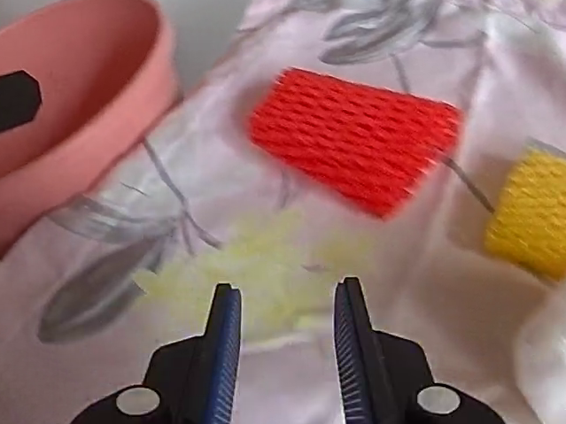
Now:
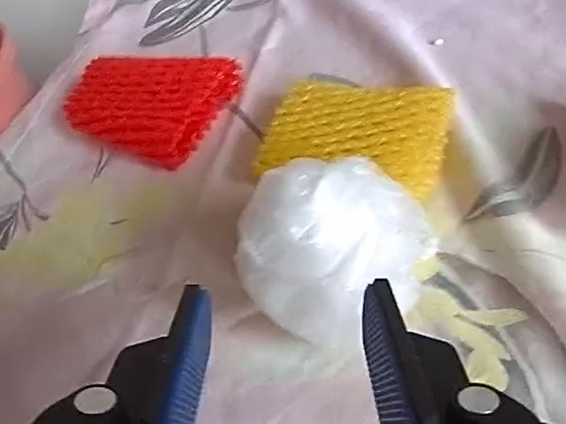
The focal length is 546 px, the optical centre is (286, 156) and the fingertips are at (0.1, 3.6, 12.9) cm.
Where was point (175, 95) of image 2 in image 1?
[389, 134]
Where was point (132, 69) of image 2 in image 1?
[336, 93]
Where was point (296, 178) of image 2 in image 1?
out of view
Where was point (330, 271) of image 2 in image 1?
out of view
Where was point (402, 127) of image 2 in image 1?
out of view
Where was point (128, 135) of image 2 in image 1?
[331, 170]
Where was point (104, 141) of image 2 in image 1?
[295, 168]
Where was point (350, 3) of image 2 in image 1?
out of view
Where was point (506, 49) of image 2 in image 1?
out of view
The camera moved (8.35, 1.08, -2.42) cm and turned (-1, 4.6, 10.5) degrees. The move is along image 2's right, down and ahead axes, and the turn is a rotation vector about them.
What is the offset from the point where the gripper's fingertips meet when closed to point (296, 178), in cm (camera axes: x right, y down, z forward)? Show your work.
In image 1: out of view, so can't triangulate
Estimated depth ≈ 15.2 cm
Right of the camera = (x - centre x) · depth / focal length = (296 - 286) · 15.2 / 546 = 0.3 cm
Down from the camera = (y - centre y) · depth / focal length = (178 - 156) · 15.2 / 546 = 0.6 cm
Offset = (right, down, depth) - fingertips = (0.3, 0.6, 15.2) - (0.1, 3.6, 12.9) = (0.2, -3.0, 2.3) cm
Between the fingers? no
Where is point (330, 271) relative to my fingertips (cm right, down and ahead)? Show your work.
In image 1: out of view, so can't triangulate
Estimated depth ≈ 15.1 cm
Right of the camera = (x - centre x) · depth / focal length = (330 - 286) · 15.1 / 546 = 1.2 cm
Down from the camera = (y - centre y) · depth / focal length = (271 - 156) · 15.1 / 546 = 3.2 cm
Offset = (right, down, depth) - fingertips = (1.2, 3.2, 15.1) - (0.1, 3.6, 12.9) = (1.1, -0.4, 2.2) cm
Between the fingers? no
